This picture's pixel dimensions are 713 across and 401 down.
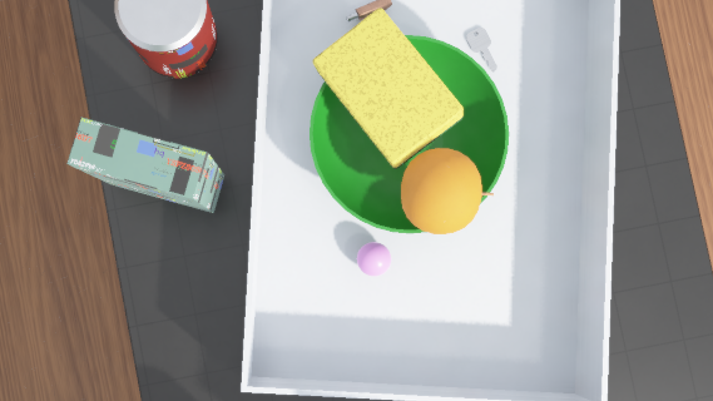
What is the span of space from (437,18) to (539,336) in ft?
1.00

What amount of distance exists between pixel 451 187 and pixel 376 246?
0.357 ft

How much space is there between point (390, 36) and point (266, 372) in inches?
12.36

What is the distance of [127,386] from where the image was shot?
5.006ft

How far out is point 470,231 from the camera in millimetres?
836

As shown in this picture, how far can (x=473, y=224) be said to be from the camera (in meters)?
0.84

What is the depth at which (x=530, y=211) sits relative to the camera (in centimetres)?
84.1

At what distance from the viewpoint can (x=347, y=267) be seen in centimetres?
82.6

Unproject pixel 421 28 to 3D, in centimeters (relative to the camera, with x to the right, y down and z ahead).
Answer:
(6.0, -15.8, 84.8)

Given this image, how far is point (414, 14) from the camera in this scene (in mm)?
848

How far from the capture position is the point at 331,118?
81.0 cm

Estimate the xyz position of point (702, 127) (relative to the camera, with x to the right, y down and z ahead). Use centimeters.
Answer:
(59.8, -12.7, 162.5)

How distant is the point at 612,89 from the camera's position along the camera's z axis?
78.0cm

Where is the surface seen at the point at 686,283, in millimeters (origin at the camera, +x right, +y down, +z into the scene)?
(299, 76, 848)

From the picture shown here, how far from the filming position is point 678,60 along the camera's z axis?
1.63 meters
